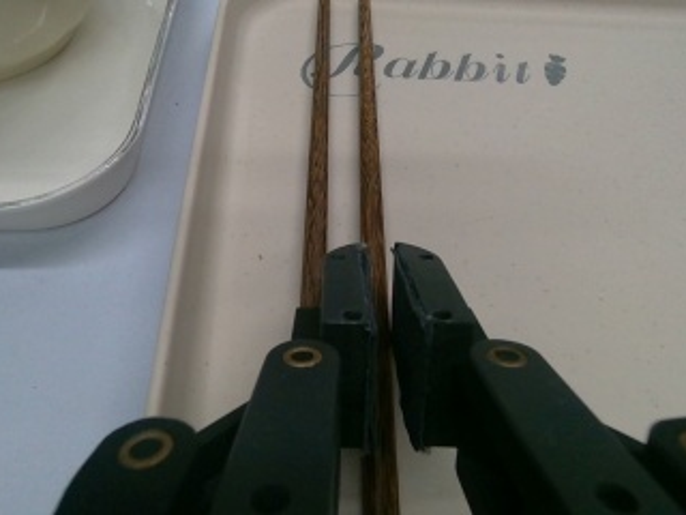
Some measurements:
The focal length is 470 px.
camera-to-surface at (646, 112) distance (inches): 6.6
farther of the surface at (564, 413) and the surface at (271, 26): surface at (271, 26)
spatial distance the surface at (168, 352) to the surface at (554, 352) (inches): 3.5
camera-nearest of the surface at (678, 224) and the surface at (554, 352): surface at (554, 352)
the surface at (168, 352) observed depth (inches): 3.7
est. distance the surface at (271, 26) to the surface at (440, 116) (inches): 3.0
the surface at (646, 112) to the surface at (678, 224) dist (inches): 2.0
the surface at (440, 116) depth value (inches): 6.2
